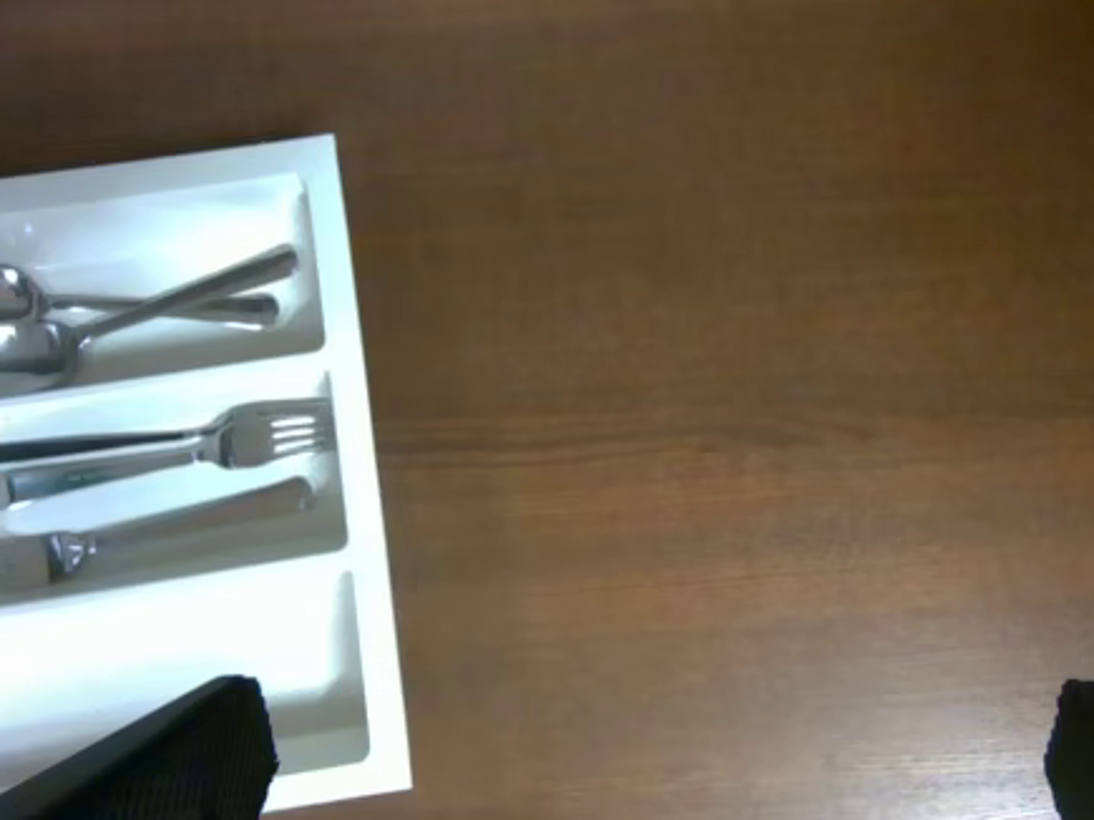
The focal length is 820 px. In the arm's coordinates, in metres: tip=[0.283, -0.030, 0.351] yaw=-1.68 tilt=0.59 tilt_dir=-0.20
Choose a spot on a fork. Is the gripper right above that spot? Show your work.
Fork: at (270, 431)
Spot straight below the gripper: (615, 585)
Gap right in the image ≈ -0.190 m
Gap up in the image ≈ 0.083 m
Image right, in the arm's axes = (cos(yaw), sin(yaw)) = (cos(-1.68), sin(-1.68)) = (-0.109, -0.994)
Image up, in the arm's axes = (-sin(yaw), cos(yaw)) = (0.994, -0.109)
Move = gap right · image right + gap up · image up = -0.190 · (-0.109, -0.994) + 0.083 · (0.994, -0.109) = (0.103, 0.180) m
Target = tip + move = (0.283, -0.030) + (0.103, 0.180) = (0.386, 0.150) m
Distance to move = √(0.103² + 0.180²) = 0.207 m
Lined up (within 0.02 m)? 0.207 ≥ 0.02, so no
